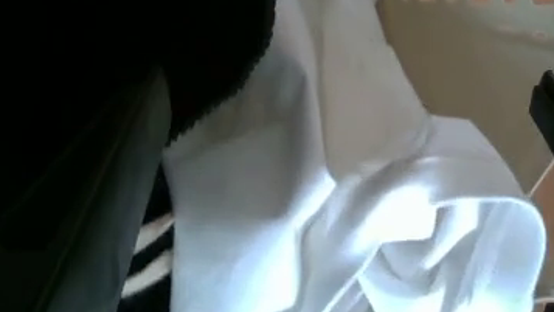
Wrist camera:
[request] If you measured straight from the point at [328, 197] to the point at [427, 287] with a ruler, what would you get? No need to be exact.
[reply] 68 millimetres
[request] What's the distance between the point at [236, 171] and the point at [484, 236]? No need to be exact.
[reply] 109 millimetres
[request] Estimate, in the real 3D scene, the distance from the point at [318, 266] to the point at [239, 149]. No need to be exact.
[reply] 58 millimetres
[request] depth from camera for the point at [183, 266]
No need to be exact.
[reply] 196 millimetres
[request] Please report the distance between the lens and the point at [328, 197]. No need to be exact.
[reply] 197 millimetres
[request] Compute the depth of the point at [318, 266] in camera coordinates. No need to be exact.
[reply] 196 millimetres
